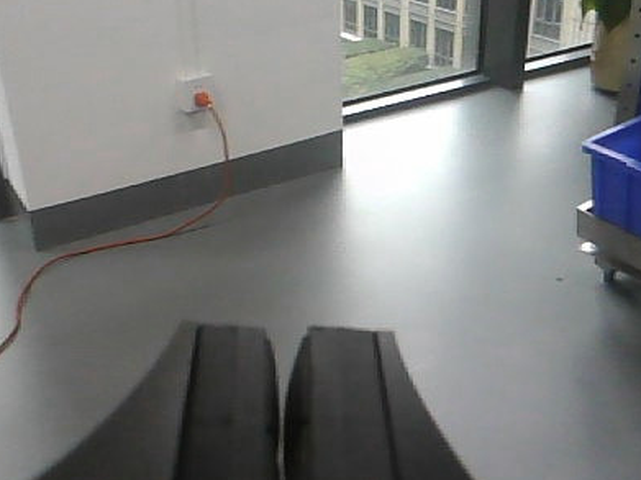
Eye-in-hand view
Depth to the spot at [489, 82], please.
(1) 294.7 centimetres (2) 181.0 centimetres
1
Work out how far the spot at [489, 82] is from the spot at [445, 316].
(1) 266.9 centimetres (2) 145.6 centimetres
2
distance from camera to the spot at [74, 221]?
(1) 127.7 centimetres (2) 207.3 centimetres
2
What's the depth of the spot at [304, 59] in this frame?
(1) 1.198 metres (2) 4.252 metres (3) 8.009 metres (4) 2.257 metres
4
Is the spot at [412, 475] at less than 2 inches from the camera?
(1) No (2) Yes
1
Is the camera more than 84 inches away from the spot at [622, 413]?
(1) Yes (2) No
2
